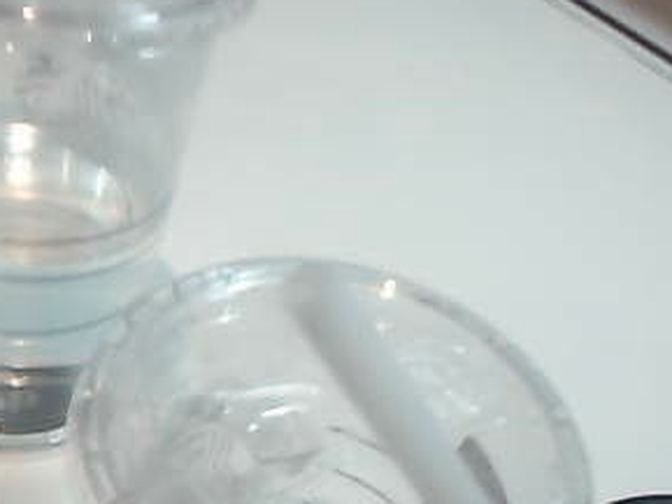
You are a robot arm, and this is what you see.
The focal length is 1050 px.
camera to the surface at <542, 400> distance pls 21 centimetres.
Estimate the distance between the camera and the surface at <498, 193>. 47 centimetres.
In this image, which is closer: the surface at <322, 291> or the surface at <1, 349>? The surface at <322, 291>.
For this image, is the camera closer to the surface at <375, 351> or not, when compared with the surface at <36, 300>? Yes.
Compute the norm of the vector from the surface at <542, 400> to the surface at <36, 300>. 13 centimetres.
need distance the surface at <375, 351> to the surface at <24, 36> 9 centimetres.
Estimate the camera's range to the surface at <24, 36>. 21 centimetres.
